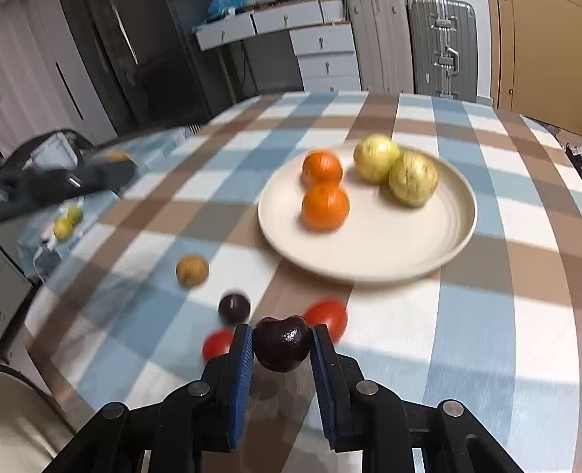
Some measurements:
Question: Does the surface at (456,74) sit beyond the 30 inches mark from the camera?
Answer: yes

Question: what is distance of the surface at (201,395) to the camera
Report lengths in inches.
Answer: 2.7 inches

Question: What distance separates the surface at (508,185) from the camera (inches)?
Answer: 10.3 inches

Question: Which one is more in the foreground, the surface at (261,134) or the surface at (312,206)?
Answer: the surface at (312,206)

